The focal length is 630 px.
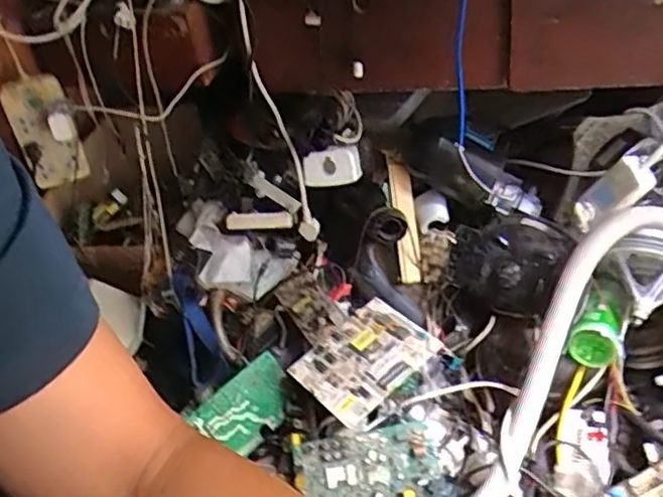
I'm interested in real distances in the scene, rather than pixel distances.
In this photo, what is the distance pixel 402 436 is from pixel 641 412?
1.203ft

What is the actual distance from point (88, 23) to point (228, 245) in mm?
403

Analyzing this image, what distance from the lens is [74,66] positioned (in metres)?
0.986

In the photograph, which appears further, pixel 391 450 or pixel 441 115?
pixel 441 115

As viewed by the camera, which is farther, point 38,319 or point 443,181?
point 443,181

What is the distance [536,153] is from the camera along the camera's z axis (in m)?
1.106

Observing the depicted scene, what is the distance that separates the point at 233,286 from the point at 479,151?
0.457 m

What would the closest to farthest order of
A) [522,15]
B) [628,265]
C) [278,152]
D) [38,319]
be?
[38,319]
[522,15]
[628,265]
[278,152]

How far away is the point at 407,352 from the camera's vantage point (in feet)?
3.151

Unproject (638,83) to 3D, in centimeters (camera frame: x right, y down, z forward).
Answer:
(40.9, -22.1, 84.2)

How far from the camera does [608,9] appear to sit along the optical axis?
2.583 ft

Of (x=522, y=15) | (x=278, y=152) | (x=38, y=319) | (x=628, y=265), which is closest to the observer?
(x=38, y=319)

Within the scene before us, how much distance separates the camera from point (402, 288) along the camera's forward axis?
1.112 m

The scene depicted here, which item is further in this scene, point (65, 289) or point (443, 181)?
point (443, 181)

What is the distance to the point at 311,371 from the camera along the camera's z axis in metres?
0.977

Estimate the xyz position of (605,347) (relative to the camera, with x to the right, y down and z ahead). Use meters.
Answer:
(0.396, 0.144, 0.912)

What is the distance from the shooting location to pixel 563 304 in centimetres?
93.7

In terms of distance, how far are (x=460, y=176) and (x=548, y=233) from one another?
16.5 cm

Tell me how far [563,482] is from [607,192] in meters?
0.430

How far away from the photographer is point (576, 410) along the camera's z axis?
3.222 feet

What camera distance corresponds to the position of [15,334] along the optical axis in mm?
267

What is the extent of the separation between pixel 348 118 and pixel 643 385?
64.6cm

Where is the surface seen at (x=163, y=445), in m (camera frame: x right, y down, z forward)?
(-0.082, 0.096, 0.309)
